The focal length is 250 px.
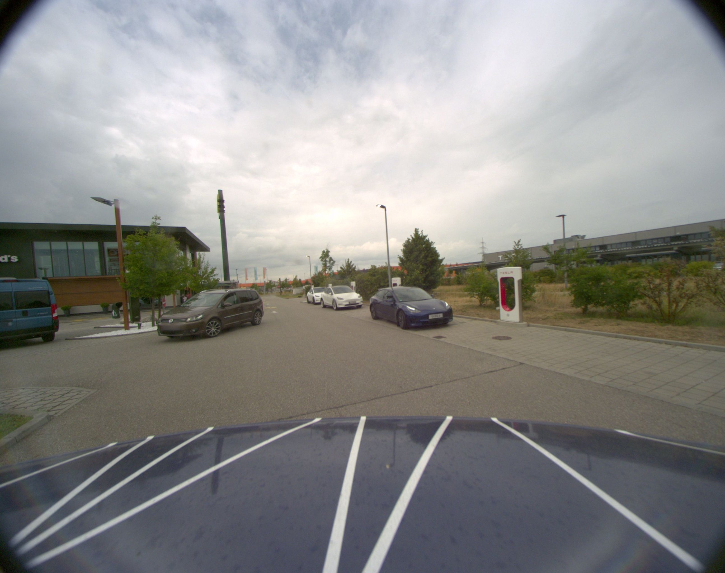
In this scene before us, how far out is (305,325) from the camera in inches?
450

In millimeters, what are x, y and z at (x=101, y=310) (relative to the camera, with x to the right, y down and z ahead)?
(-28424, 2267, 27578)

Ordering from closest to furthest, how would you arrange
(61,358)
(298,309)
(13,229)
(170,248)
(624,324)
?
(624,324) < (61,358) < (170,248) < (298,309) < (13,229)

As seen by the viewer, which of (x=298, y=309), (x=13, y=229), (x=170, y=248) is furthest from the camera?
(x=13, y=229)

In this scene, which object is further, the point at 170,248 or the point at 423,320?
the point at 170,248

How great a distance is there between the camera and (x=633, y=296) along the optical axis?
694 cm

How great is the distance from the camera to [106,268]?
27788mm

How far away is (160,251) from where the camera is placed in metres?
11.5

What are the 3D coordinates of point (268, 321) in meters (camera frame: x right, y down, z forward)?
(-5.05, 1.69, 13.47)

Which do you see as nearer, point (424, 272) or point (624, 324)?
point (624, 324)

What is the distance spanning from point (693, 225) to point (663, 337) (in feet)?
213

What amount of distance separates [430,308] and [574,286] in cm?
455

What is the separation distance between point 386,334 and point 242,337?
5.20 metres

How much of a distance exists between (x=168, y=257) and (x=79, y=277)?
2571 cm

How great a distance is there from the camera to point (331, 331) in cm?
965

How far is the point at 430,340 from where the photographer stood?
24.7 feet

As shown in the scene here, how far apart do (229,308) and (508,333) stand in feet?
30.7

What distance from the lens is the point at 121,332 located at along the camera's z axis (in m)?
12.0

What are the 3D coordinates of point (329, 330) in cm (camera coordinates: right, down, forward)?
(-135, 161, 996)

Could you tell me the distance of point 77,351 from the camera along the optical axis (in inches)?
338

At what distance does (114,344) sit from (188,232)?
25755 millimetres

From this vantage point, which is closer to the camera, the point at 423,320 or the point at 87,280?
the point at 423,320

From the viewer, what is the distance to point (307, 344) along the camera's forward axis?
24.9ft
